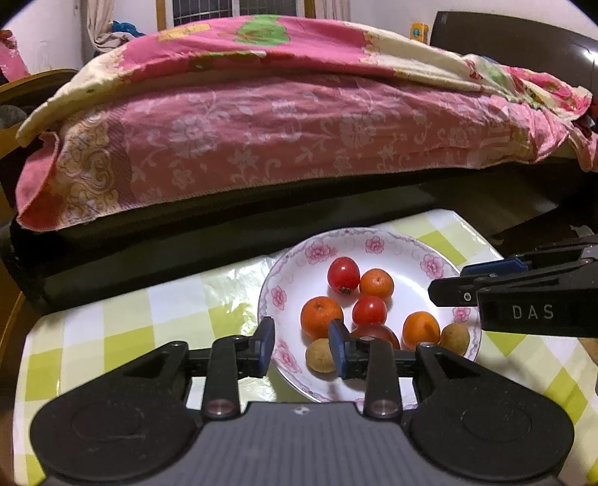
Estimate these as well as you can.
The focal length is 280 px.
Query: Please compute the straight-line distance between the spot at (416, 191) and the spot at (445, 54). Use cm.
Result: 26.7
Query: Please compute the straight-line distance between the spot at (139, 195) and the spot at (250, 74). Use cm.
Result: 16.1
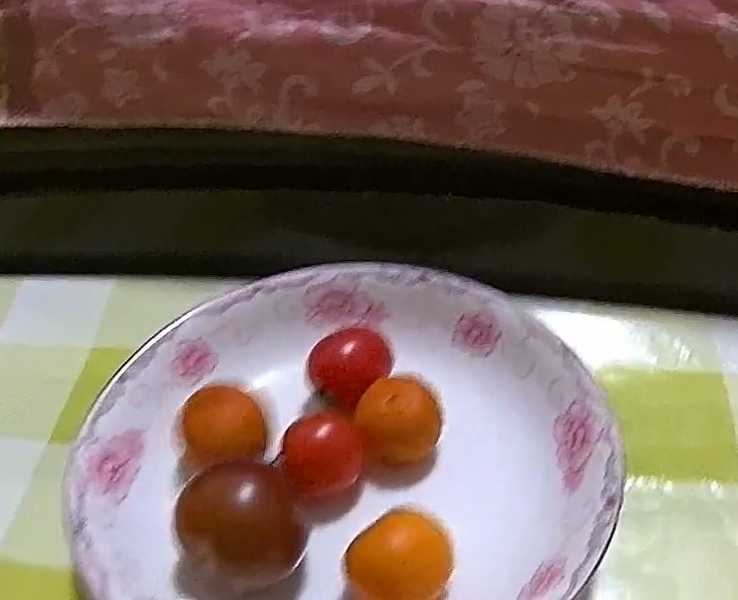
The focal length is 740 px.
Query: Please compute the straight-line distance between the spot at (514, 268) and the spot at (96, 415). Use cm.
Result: 18.7
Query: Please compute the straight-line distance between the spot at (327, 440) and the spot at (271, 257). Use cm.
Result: 12.7
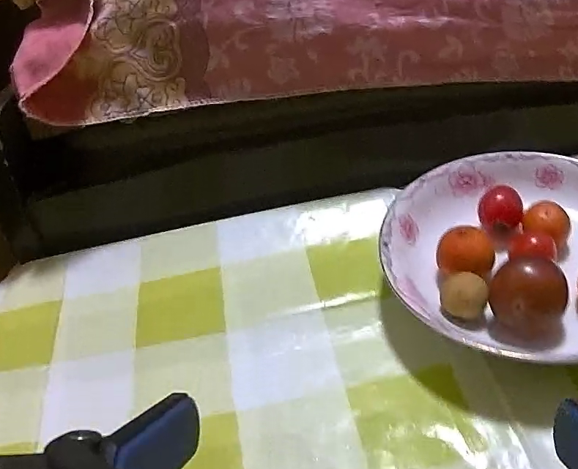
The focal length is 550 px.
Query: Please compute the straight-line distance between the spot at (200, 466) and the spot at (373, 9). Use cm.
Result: 29.9
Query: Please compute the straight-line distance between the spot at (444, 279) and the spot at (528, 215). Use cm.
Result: 7.5
